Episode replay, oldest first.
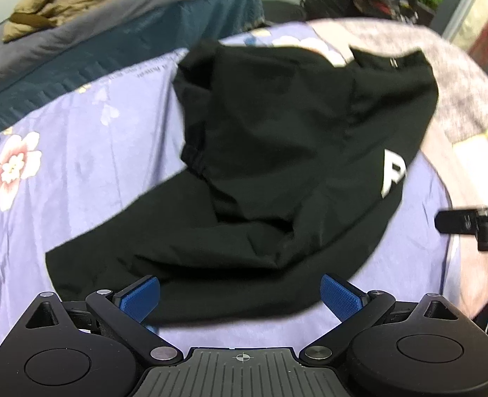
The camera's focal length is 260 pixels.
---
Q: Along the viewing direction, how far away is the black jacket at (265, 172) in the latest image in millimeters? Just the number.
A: 298
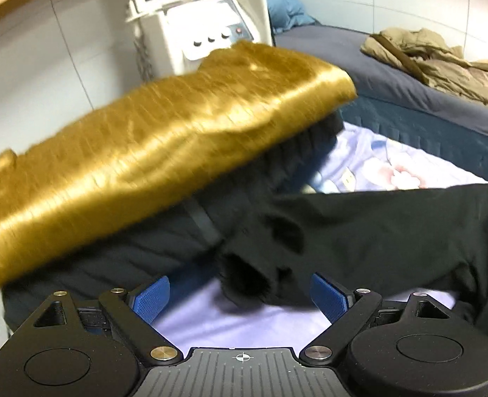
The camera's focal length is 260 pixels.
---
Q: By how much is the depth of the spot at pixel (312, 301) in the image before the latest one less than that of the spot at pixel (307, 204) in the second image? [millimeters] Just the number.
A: 71
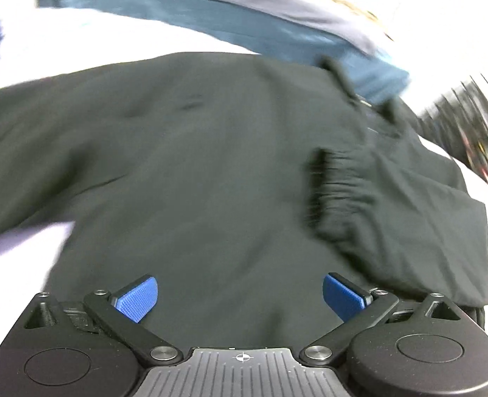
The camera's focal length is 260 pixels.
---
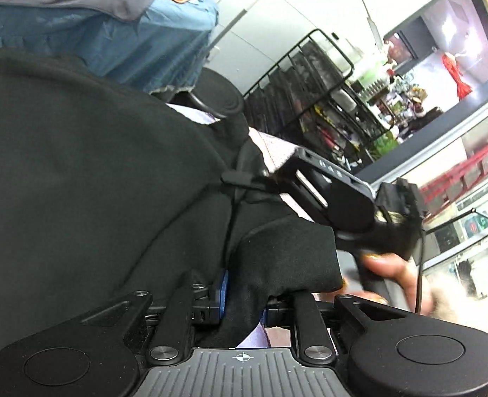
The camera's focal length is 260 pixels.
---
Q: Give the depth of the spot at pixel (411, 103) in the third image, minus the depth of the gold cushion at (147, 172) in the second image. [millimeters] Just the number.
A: 984
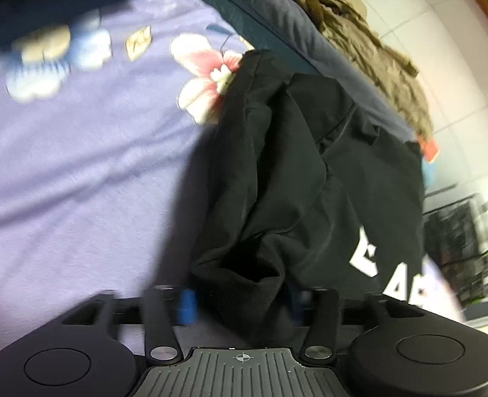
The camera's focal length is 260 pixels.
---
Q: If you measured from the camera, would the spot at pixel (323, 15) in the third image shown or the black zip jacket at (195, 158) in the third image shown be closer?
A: black zip jacket at (195, 158) in the third image shown
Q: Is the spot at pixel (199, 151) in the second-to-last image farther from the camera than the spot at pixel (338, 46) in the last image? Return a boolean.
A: False
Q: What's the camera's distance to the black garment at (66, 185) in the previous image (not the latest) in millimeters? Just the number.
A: 175
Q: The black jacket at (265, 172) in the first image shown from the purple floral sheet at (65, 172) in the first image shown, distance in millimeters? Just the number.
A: 338
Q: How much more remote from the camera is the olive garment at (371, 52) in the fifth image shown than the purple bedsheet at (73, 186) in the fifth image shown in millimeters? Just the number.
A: 531
